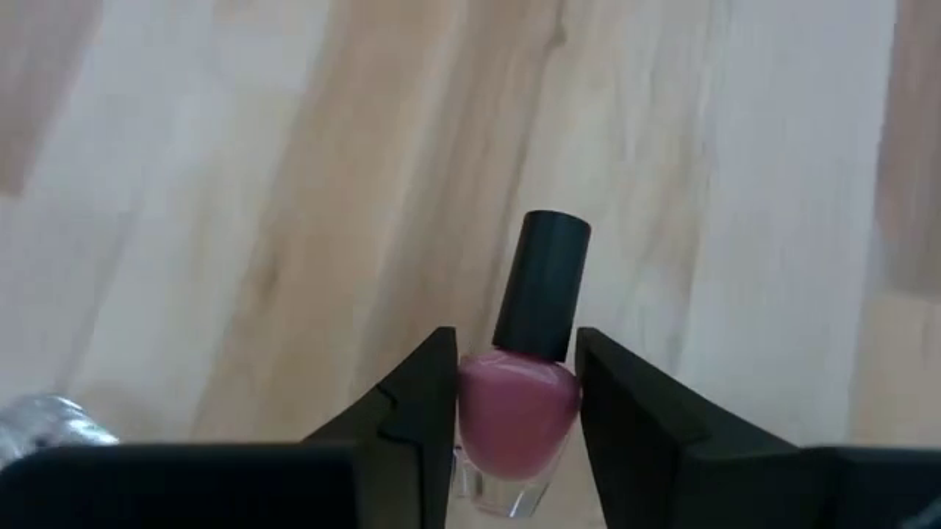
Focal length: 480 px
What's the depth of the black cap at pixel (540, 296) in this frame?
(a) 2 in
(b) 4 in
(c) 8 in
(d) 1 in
b
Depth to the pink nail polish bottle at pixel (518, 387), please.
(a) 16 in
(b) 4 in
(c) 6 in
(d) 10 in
b
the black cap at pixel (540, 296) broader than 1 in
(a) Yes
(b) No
b
